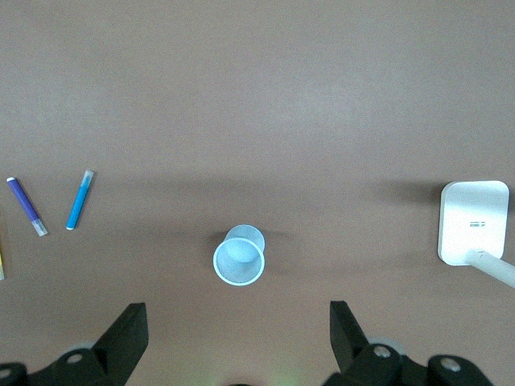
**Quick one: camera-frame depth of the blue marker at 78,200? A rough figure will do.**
63 centimetres

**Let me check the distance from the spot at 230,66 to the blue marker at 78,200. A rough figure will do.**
40 centimetres

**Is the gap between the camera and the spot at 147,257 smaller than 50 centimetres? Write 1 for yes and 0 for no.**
0

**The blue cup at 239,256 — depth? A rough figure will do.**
63 centimetres

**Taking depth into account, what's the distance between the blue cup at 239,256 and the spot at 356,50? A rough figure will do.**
45 centimetres

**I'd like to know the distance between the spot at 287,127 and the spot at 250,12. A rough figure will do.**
22 centimetres

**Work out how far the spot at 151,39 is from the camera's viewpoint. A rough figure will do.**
57 centimetres

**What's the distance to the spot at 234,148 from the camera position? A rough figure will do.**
60 centimetres

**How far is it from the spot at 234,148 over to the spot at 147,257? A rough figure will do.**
30 centimetres

